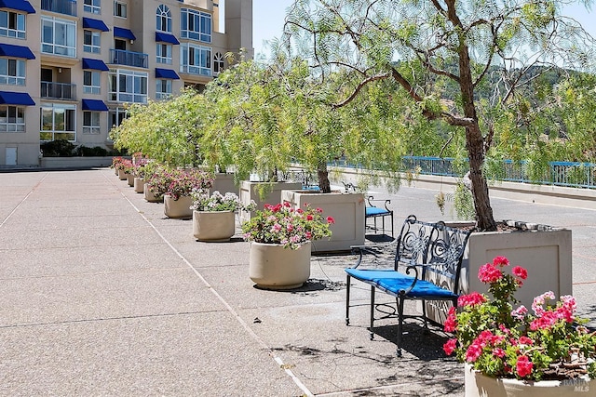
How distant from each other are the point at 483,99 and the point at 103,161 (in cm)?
4955

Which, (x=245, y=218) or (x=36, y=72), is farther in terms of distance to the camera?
(x=36, y=72)

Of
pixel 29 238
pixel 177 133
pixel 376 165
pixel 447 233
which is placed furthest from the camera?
pixel 177 133

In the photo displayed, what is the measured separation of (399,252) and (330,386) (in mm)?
2431

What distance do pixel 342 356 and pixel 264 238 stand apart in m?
2.84

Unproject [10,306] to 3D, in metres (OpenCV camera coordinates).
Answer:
(-3.08, 1.16, 7.15)

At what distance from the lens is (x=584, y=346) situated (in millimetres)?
3658

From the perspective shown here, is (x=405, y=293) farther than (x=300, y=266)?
No

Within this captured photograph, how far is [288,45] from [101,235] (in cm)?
727

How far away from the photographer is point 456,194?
7.36m

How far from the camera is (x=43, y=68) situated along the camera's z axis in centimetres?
5469

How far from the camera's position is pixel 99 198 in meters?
22.4

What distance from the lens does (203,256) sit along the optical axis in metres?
10.5

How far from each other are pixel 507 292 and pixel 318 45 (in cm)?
358

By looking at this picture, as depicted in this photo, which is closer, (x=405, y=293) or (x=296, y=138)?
(x=405, y=293)

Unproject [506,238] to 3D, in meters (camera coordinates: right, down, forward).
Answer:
(1.85, 0.36, 5.91)

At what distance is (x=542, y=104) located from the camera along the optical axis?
6578mm

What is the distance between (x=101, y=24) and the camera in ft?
182

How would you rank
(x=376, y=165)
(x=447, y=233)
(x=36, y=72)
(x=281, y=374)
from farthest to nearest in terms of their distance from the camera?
1. (x=36, y=72)
2. (x=376, y=165)
3. (x=447, y=233)
4. (x=281, y=374)

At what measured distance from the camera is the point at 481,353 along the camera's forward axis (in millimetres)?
3596

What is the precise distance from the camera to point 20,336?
19.7 ft

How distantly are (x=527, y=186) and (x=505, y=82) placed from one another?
52.7 feet

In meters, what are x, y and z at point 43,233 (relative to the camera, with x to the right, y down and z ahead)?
(-5.06, 0.70, 13.26)
